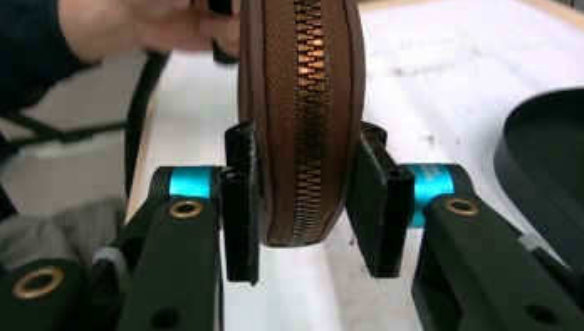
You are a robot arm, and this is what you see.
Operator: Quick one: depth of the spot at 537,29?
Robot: 455 millimetres
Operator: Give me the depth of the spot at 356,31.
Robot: 91 millimetres
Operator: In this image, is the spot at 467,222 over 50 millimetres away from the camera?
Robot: yes
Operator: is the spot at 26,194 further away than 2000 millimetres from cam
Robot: no
